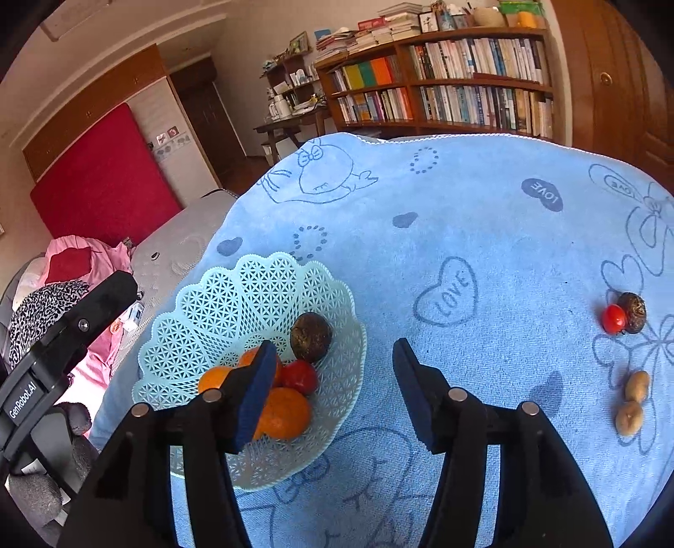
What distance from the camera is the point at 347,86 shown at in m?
1.548

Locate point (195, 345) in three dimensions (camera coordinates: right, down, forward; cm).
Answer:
(-14.8, 7.2, 24.1)

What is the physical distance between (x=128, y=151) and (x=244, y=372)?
11.383 ft

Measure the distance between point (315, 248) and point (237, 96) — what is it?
474.2 cm

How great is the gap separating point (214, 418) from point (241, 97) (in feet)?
15.904

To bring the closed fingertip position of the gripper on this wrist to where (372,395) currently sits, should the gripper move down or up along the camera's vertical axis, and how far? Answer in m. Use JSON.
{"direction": "down", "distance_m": 0.053}

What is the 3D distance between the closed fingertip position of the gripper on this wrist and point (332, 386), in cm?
6.5

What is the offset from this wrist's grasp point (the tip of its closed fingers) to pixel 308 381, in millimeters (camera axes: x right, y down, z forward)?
(-21, 44, 61)

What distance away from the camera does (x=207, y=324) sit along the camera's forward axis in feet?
0.832

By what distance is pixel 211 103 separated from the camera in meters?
4.124

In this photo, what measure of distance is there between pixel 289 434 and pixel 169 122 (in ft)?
12.623

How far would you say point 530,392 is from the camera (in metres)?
0.136

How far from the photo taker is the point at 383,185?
1.289 ft

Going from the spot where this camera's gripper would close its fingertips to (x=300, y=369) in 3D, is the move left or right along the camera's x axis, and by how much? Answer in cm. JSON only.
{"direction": "left", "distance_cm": 2.7}

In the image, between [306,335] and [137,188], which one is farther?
[137,188]

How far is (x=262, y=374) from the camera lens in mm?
97

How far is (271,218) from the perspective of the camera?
0.349 meters

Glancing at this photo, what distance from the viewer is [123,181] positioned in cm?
214.8

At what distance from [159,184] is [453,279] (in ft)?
11.103

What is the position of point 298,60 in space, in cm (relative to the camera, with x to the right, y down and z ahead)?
(-35.0, -207.5, 181.9)

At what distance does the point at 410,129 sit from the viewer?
1412 millimetres

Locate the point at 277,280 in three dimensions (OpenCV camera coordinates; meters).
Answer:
(-0.057, 0.003, 0.256)

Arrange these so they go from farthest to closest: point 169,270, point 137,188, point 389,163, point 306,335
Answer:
point 137,188 > point 169,270 > point 389,163 > point 306,335

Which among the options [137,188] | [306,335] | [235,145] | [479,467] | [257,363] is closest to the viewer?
[479,467]

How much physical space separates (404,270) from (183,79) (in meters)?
5.580

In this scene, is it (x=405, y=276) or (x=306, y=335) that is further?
(x=405, y=276)

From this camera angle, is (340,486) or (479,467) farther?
(340,486)
